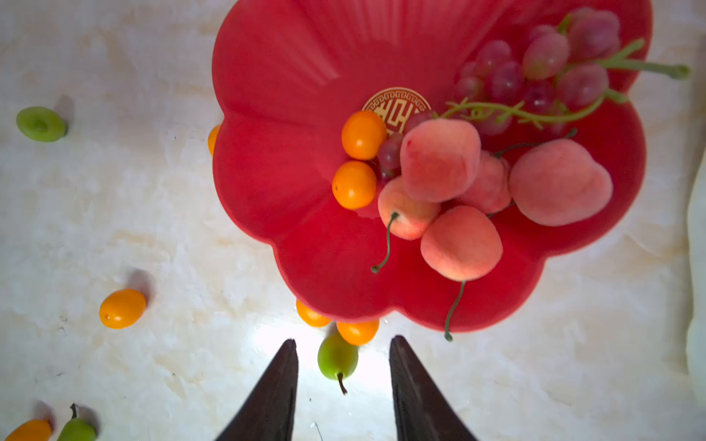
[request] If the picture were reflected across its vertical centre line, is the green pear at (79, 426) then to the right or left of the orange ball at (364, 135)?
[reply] right
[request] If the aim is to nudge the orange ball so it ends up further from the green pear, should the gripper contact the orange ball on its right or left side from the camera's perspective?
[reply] left
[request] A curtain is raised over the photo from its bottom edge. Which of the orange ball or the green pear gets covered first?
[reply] the green pear
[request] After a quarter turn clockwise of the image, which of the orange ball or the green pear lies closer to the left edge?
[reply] the green pear
